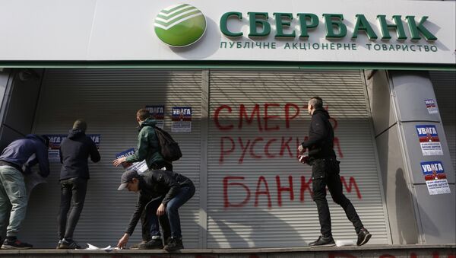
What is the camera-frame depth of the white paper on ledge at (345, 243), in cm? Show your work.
Edges: (335, 243), (356, 243)
Real size parallel to the image plane ≈ 27.3 cm
Apparent size = 356 - 335 = 21 px
Focal length ≈ 340 px
Distance = focal length * real size / apparent size = 340 * 27.3 / 21 = 442.0 cm
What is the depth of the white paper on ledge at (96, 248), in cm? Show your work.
Edges: (86, 246), (113, 248)
Real size parallel to the image plane ≈ 33.3 cm
Apparent size = sqrt((113 - 86)^2 + (248 - 246)^2) = 27 px
Distance = focal length * real size / apparent size = 340 * 33.3 / 27 = 419.3 cm
